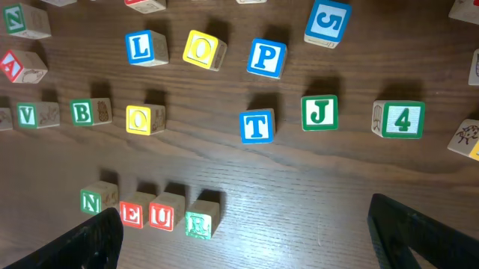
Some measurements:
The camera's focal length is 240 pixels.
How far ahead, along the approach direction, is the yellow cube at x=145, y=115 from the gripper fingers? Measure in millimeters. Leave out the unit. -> 167
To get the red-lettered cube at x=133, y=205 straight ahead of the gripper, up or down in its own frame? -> down
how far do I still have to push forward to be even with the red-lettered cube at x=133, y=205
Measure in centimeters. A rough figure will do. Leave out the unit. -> 15
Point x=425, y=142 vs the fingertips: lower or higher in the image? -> higher
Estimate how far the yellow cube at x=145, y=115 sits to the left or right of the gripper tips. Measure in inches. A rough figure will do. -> left by 4
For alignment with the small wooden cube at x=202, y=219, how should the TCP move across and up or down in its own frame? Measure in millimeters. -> left by 38 and down by 120
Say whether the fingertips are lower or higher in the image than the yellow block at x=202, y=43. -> lower
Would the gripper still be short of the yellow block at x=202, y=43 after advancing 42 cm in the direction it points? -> no
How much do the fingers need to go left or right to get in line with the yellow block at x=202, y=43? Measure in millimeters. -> left by 34
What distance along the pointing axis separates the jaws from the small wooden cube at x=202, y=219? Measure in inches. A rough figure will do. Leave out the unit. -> 5
